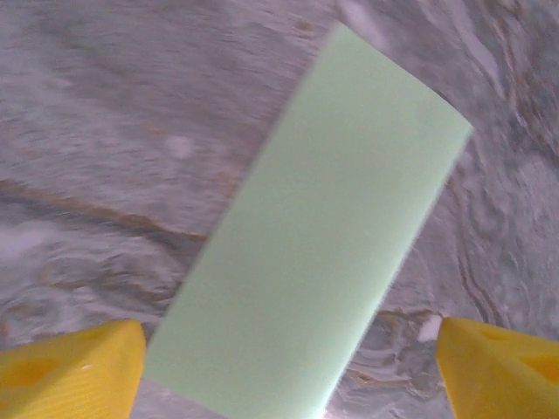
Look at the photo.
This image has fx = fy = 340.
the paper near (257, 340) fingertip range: 88 mm
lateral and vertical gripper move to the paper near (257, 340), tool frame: 16 mm to the left; 63 mm down
